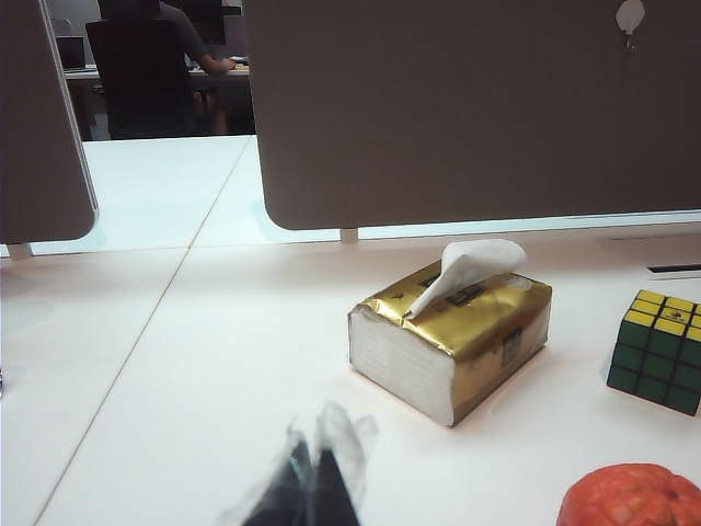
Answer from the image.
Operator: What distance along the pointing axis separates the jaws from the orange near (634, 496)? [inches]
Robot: 2.7 in
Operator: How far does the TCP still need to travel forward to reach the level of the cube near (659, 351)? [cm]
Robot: 20.6 cm
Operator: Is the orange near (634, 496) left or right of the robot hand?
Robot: right
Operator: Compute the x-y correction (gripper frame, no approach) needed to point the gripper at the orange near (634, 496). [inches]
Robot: 4.7 in to the right / 4.0 in down
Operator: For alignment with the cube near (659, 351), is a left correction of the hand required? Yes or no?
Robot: no
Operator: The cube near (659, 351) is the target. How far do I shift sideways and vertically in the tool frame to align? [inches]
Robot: 8.3 in to the right / 5.4 in down
